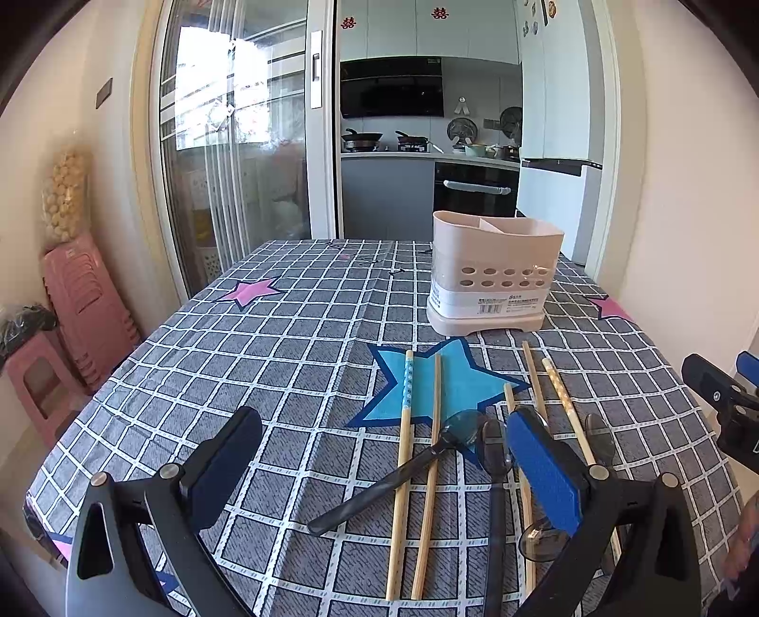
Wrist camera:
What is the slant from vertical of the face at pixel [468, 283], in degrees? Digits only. 2
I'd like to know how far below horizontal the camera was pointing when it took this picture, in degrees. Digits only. 29
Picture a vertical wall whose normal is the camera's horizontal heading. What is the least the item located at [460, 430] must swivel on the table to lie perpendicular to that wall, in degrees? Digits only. 48
